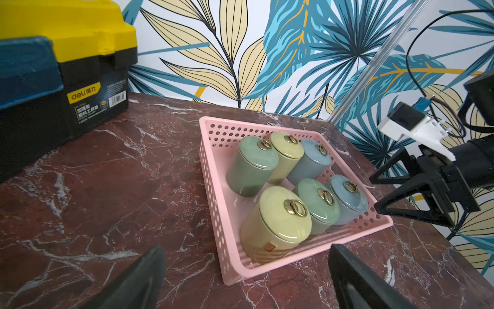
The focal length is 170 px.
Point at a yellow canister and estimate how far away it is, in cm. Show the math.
Location: (289, 148)
Edge pixels: (285, 177), (287, 133)
Size in pixels = √((287 − 285)² + (177 − 133)²) = 44 px
Physical size ≈ 9.1 cm
Distance = focal length × physical size ÷ size in pixels = 170 × 9.1 ÷ 44 = 35.2 cm
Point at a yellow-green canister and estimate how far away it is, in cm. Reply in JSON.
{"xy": [276, 225], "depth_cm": 21.8}
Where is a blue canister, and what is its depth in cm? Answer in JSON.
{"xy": [312, 163], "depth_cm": 37.6}
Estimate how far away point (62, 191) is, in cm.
23.5
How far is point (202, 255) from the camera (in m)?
0.247
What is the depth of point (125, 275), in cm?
6.9
